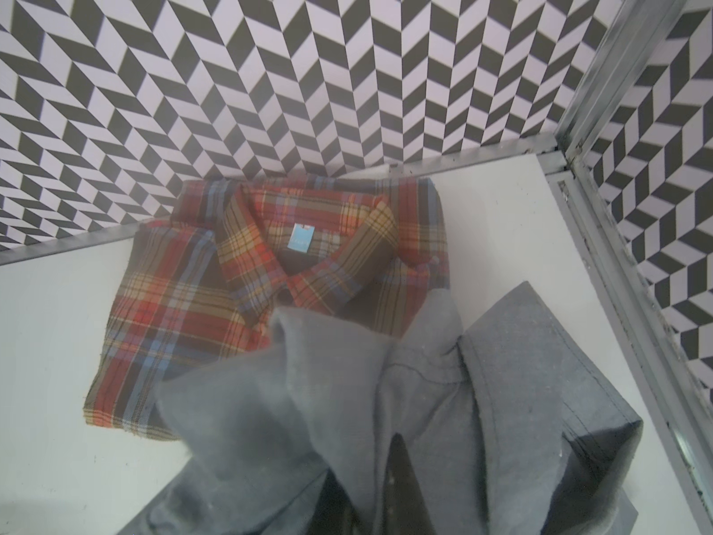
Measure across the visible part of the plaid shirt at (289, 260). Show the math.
Actual size ~ 36.1 cm
Opposite edges: (103, 348), (436, 192)
Size in the image = sqrt((436 - 103)**2 + (348 - 192)**2) = 368 px
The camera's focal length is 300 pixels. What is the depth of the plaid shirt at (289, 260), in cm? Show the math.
Depth = focal length * actual size / size in the image = 300 * 36.1 / 368 = 29.4 cm
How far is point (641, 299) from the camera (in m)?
0.306
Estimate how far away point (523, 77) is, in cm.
30.8
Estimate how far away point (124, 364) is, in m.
0.283
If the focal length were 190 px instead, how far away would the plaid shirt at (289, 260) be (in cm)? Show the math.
Depth = focal length * actual size / size in the image = 190 * 36.1 / 368 = 18.6 cm
